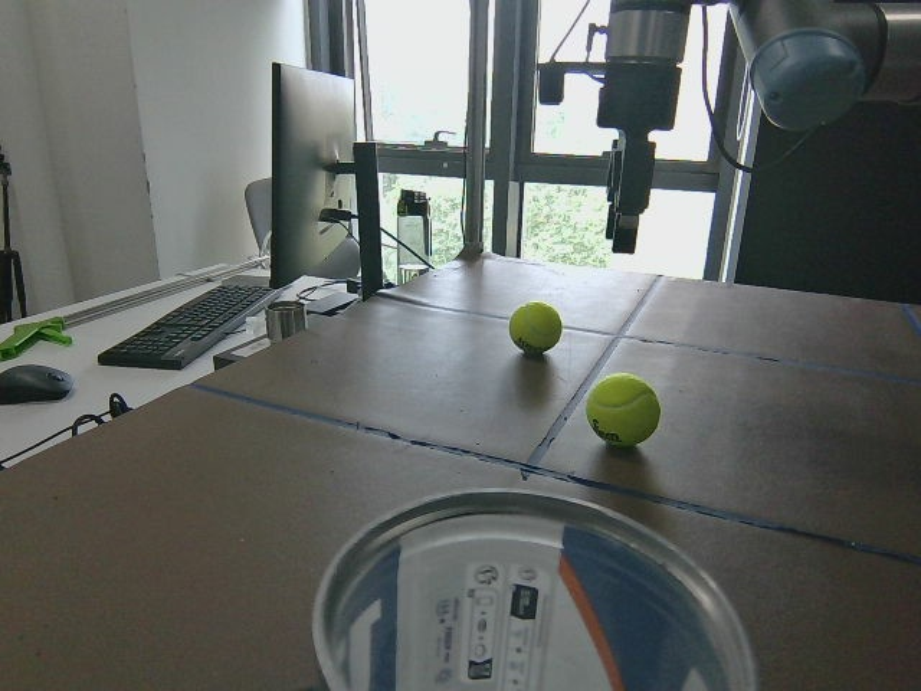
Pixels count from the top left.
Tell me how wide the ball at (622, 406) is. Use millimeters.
roughly 64 mm
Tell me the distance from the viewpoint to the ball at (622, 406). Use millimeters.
It's roughly 602 mm from the lens.
